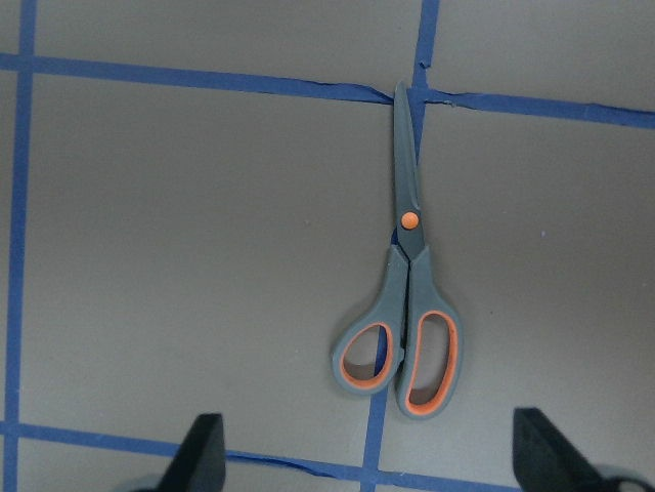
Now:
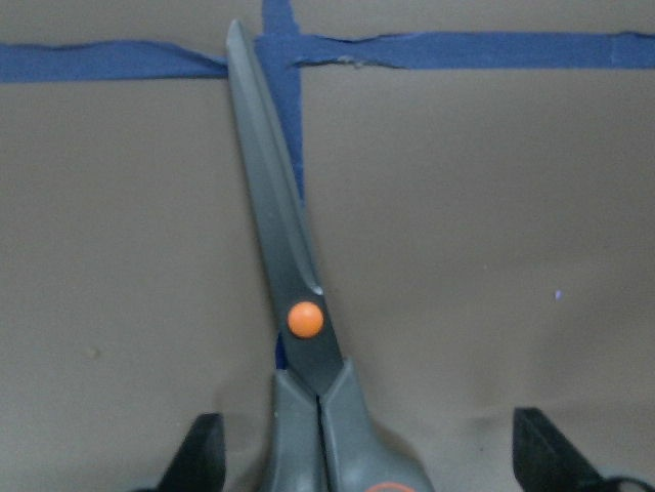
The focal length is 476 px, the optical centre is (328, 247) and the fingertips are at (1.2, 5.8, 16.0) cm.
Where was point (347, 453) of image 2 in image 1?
[419, 291]
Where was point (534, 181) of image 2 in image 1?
[537, 173]
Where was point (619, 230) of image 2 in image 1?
[581, 204]
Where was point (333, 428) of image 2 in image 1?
[414, 277]
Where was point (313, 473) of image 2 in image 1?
[401, 297]
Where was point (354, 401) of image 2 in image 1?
[427, 266]
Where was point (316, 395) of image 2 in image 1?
[409, 259]
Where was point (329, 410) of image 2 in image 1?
[413, 268]
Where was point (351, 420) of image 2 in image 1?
[424, 275]
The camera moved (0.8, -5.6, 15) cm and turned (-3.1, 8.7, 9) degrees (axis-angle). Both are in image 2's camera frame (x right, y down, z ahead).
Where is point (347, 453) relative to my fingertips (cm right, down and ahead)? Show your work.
Match in image 1: (419, 291)
Lens distortion: small
Without the rotation = (419, 291) rotated by (3.1, -8.7, -9) degrees = (349, 256)
Parallax in y = 256 - 453 = -197 px
Pixels from centre = 256 - 247 = 9 px
Depth = (focal length × move down - pixels from centre × move ahead) / parallax = (476 × (-5.6) - 9 × 15) / (-197) = (-2665.6 - 135) / (-197) = -2800.6 / (-197) = 14.2 cm
Right of the camera = (x - centre x) × depth / focal length = (347 - 328) × 14.2 / 476 = 0.6 cm
Down from the camera = (y - centre y) × depth / focal length = (453 - 247) × 14.2 / 476 = 6.1 cm
From the fingertips = (right, down, depth) - fingertips = (0.6, 6.1, 14.2) - (1.2, 5.8, 16.0) = (-0.6, 0.3, -1.8) cm
Is that point where the fingertips would close? yes
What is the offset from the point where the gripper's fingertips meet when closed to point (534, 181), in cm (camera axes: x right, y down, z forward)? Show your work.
Match in image 1: (537, 173)
Lens distortion: small
Without the rotation = (537, 173) rotated by (3.1, -8.7, -9) degrees = (442, 126)
Parallax in x = 442 - 534 = -92 px
Pixels from centre = 442 - 328 = 114 px
Depth = (focal length × move right - pixels from centre × move ahead) / parallax = (476 × 0.8 - 114 × 15) / (-92) = (380.8 - 1710) / (-92) = -1329.2 / (-92) = 14.4 cm
Right of the camera = (x - centre x) × depth / focal length = (534 - 328) × 14.4 / 476 = 6.2 cm
Down from the camera = (y - centre y) × depth / focal length = (181 - 247) × 14.4 / 476 = -2.0 cm
From the fingertips = (right, down, depth) - fingertips = (6.2, -2.0, 14.4) - (1.2, 5.8, 16.0) = (5.0, -7.8, -1.6) cm
Is that point where the fingertips would close? no
